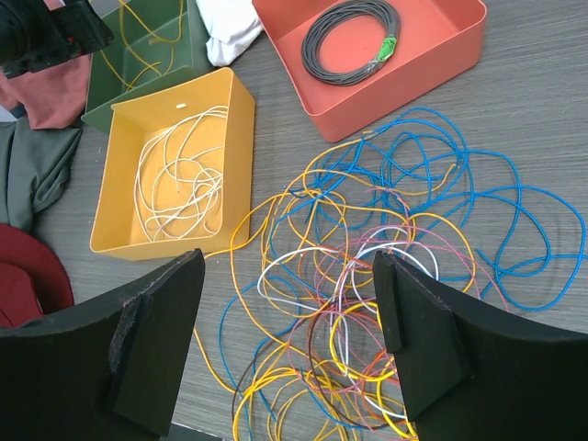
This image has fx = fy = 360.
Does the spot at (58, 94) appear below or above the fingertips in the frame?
above

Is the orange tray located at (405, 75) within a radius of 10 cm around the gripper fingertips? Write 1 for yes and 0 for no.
0

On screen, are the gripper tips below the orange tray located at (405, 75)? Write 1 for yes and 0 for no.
1

